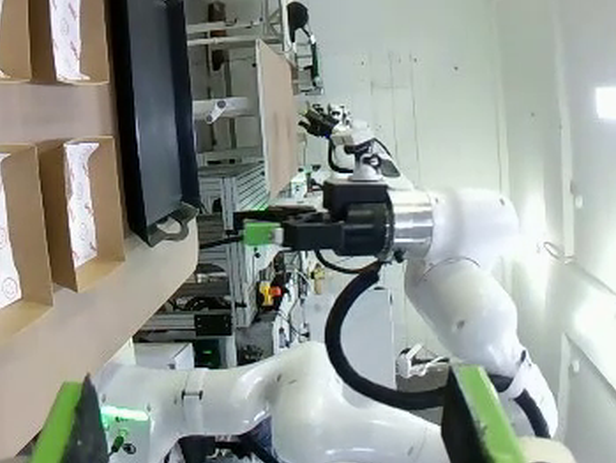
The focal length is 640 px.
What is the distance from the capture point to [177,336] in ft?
8.484

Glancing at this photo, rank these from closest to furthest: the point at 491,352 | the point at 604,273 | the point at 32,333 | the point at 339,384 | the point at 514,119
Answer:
the point at 32,333 → the point at 491,352 → the point at 339,384 → the point at 604,273 → the point at 514,119

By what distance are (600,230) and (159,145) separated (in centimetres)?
333.6

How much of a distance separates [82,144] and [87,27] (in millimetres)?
149

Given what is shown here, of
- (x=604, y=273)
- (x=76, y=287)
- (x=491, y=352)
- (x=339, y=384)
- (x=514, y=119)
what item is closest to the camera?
(x=76, y=287)

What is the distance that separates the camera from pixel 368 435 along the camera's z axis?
2.963ft

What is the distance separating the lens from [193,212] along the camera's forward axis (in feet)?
3.336

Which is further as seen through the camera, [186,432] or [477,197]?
[186,432]

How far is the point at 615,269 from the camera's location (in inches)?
134.88

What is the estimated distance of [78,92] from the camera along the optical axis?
0.654m

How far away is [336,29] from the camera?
4.673m

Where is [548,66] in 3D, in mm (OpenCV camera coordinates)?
(1731, -1146, 4250)

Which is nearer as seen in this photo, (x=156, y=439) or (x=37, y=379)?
(x=37, y=379)

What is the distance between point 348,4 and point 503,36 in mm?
1204

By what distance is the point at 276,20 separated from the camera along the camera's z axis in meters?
3.892

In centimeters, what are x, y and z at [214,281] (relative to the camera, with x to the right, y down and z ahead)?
(-37.7, 20.7, 257.1)

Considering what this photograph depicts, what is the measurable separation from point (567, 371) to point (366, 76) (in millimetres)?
2618

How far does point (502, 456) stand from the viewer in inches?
4.09

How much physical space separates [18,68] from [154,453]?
732 millimetres

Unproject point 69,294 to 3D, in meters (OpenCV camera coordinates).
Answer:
(-0.241, 0.067, 0.618)

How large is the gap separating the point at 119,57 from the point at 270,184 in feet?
5.444

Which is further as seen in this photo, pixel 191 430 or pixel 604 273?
pixel 604 273

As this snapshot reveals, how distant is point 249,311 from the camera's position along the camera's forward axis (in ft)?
8.587
